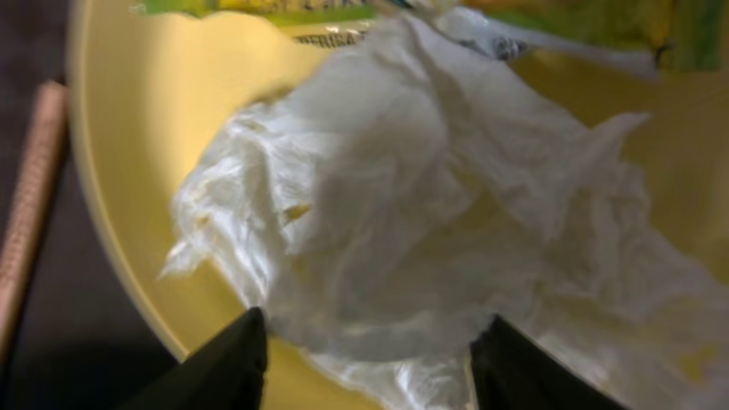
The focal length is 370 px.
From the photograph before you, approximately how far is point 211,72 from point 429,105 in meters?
0.061

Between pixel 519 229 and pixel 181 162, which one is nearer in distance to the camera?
pixel 519 229

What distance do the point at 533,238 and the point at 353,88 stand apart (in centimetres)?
5.4

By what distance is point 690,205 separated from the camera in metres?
0.092

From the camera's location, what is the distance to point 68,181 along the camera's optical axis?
0.402 feet

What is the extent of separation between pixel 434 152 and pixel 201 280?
7.8 centimetres

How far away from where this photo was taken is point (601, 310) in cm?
8.4

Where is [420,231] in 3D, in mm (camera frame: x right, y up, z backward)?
(14, -7, -86)

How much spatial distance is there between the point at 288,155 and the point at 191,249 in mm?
41

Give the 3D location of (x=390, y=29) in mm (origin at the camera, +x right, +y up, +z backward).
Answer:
(6, 38, -81)

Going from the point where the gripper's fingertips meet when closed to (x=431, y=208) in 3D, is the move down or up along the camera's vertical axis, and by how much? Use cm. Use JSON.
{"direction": "up", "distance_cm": 3.4}

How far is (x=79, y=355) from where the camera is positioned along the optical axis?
0.446ft

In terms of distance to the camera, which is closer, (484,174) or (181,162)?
(484,174)

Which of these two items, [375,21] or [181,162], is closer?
[375,21]

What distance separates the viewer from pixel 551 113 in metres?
0.079

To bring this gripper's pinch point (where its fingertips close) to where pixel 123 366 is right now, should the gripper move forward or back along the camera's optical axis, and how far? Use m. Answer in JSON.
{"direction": "forward", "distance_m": 0.039}

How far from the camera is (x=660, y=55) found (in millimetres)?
77

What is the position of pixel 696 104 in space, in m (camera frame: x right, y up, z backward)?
(0.080, 0.024, -0.087)

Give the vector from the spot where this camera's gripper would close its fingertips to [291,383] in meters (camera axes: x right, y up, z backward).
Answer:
(-0.021, -0.020, -0.017)

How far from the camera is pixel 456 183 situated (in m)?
0.083

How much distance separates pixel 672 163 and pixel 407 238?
0.069 meters

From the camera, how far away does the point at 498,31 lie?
0.074 meters

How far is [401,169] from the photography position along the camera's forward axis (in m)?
0.085

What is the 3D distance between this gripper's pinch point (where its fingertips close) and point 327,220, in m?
0.032
